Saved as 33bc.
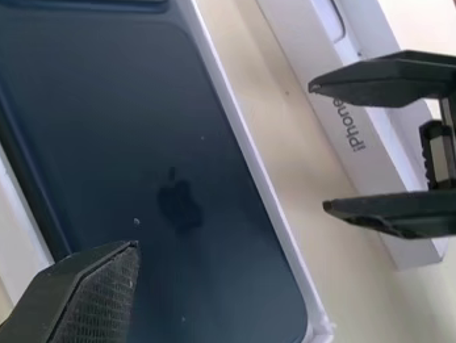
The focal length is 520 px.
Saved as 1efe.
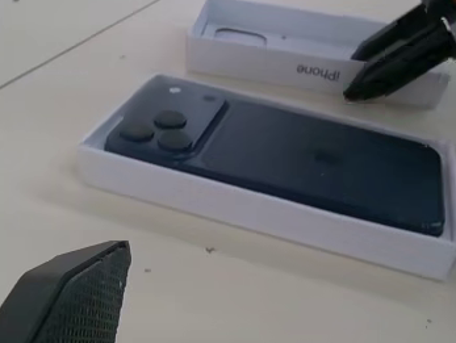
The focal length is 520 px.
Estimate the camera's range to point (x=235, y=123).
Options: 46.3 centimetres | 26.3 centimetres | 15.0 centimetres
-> 26.3 centimetres
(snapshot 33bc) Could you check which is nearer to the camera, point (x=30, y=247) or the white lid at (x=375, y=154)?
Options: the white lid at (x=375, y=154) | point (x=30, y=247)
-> point (x=30, y=247)
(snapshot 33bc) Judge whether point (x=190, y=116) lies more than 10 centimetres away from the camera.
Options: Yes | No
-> Yes
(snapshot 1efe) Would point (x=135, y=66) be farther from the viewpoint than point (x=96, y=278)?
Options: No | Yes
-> Yes
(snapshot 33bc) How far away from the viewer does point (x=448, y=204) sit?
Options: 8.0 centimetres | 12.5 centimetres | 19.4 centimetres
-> 19.4 centimetres
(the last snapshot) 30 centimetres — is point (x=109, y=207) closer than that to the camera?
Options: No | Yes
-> Yes
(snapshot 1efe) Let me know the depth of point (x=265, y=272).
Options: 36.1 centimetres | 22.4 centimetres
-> 22.4 centimetres
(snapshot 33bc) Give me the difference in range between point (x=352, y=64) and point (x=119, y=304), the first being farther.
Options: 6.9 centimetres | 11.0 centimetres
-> 11.0 centimetres
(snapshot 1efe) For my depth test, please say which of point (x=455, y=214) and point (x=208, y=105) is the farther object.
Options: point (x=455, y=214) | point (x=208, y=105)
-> point (x=208, y=105)
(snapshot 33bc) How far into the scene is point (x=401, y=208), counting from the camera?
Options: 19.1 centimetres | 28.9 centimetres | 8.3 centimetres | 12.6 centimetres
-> 19.1 centimetres
